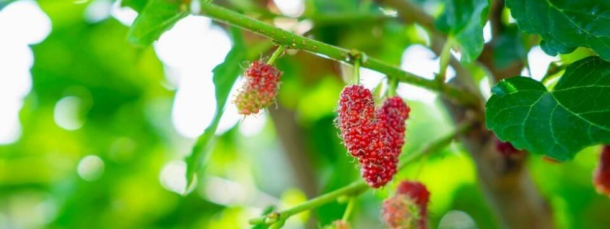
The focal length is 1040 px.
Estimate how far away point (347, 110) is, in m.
0.28
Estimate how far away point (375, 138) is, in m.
0.28
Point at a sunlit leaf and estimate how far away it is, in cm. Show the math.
Location: (221, 97)
Endpoints: (187, 186), (241, 33)
Size in the image = √((241 - 187)² + (186 - 33)²) = 162 px
Actual size ≈ 5.3 cm
Distance = focal length · actual size / size in the image = 1040 · 5.3 / 162 = 34.0 cm
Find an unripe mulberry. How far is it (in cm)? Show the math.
Location: (257, 88)
Endpoints: (243, 114), (270, 65)
Size in the image = √((270 - 243)² + (114 - 65)²) = 56 px
Actual size ≈ 1.5 cm
Distance = focal length · actual size / size in the image = 1040 · 1.5 / 56 = 27.9 cm
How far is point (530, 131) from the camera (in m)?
0.28
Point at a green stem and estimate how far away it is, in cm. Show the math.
Location: (316, 201)
Endpoints: (250, 223), (365, 183)
Size in the image = √((365 - 250)² + (223 - 183)²) = 122 px
Actual size ≈ 3.6 cm
Distance = focal length · actual size / size in the image = 1040 · 3.6 / 122 = 30.7 cm
